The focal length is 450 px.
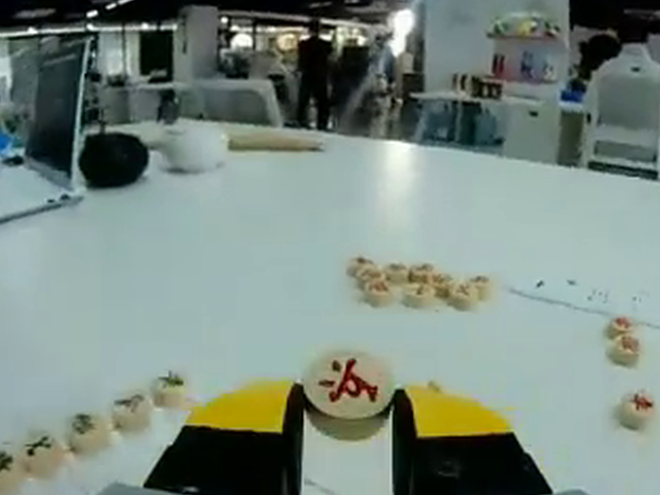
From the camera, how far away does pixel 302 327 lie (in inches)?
13.91

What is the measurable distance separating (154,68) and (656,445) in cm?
614.3

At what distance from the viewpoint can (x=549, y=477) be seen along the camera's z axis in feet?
0.65

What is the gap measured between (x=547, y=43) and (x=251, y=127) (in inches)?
127.55

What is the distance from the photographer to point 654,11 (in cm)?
367.6

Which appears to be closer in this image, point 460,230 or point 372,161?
point 460,230

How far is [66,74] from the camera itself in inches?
24.47

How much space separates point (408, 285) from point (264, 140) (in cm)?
76.5

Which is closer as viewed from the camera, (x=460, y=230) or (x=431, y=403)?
(x=431, y=403)

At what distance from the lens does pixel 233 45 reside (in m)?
5.18

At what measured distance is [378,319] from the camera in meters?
0.36

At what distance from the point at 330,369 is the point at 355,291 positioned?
287mm

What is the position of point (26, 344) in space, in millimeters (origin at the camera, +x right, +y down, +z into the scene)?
(-248, 89, 302)

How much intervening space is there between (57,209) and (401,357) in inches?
22.92

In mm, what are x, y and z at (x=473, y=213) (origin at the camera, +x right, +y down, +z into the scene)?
(201, -44, 605)

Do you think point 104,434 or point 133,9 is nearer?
point 104,434

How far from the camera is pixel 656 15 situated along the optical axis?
367.7cm

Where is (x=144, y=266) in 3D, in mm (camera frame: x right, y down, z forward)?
(-199, 25, 453)

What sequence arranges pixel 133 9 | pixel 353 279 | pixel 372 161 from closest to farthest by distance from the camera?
1. pixel 353 279
2. pixel 372 161
3. pixel 133 9

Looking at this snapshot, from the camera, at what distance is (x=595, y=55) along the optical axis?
3802 millimetres

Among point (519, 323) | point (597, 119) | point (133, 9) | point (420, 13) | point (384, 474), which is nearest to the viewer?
point (384, 474)

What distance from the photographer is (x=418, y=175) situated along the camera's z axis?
0.81 m

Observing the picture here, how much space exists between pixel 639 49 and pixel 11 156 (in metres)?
2.90
